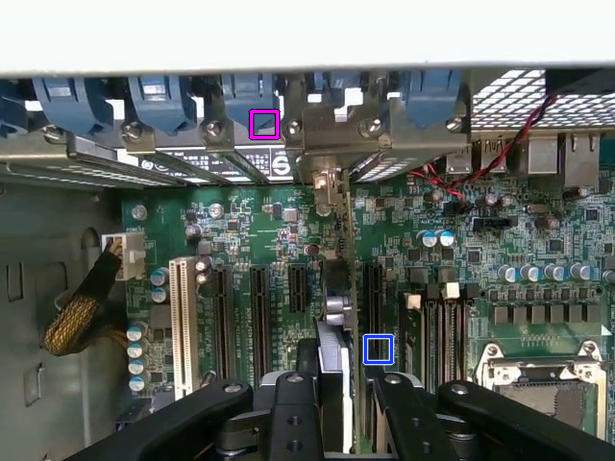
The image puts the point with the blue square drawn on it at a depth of two hundred eight millimetres.
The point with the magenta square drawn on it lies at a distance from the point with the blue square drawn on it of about one hundred fifty-six millimetres.
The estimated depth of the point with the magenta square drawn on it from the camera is ninety millimetres.
